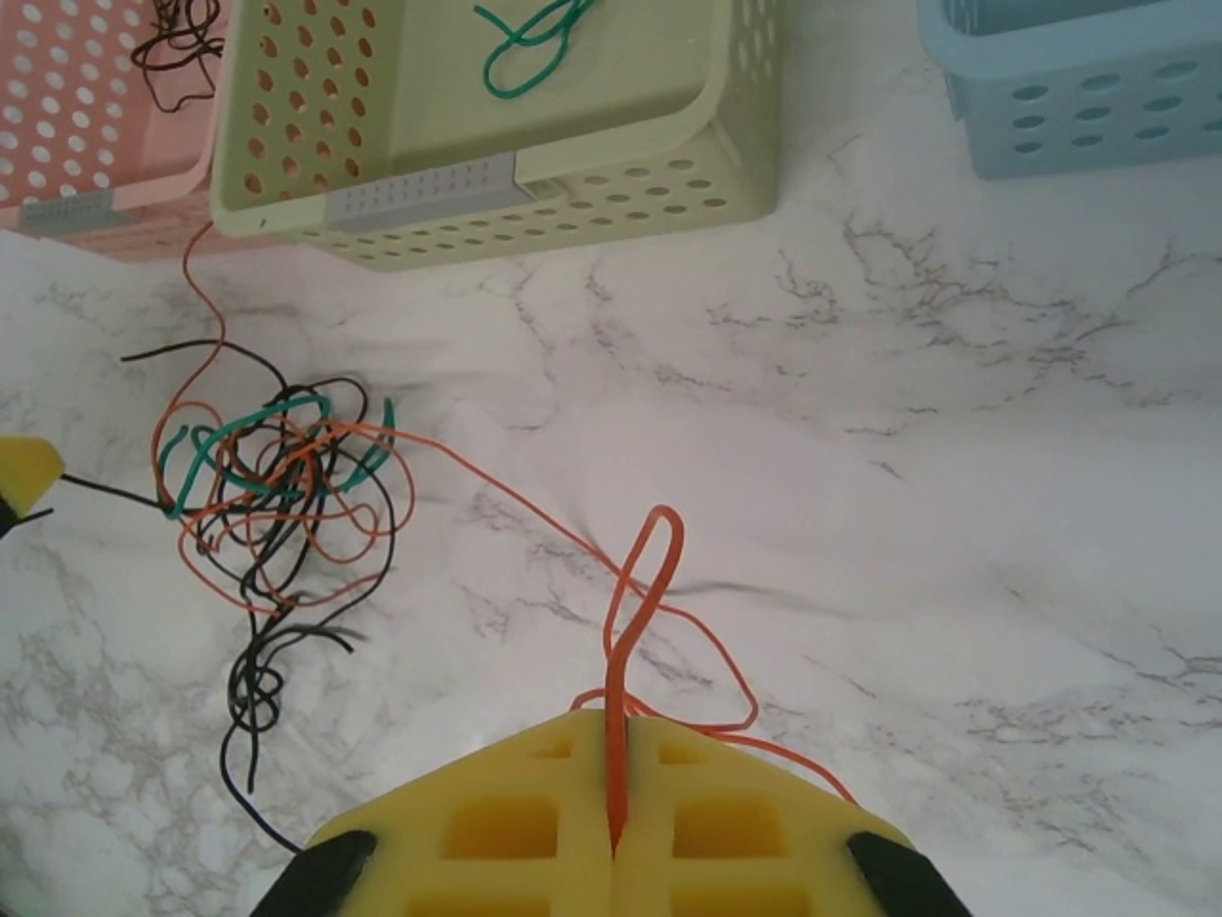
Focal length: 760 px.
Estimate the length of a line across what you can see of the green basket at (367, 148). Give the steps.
Actual size ≈ 21.3 cm
Edges: (220, 134), (778, 134)
Size in the image = 778 − 220 = 558 px
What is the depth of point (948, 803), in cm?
22.2
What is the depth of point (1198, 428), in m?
0.21
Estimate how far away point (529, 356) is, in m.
0.31
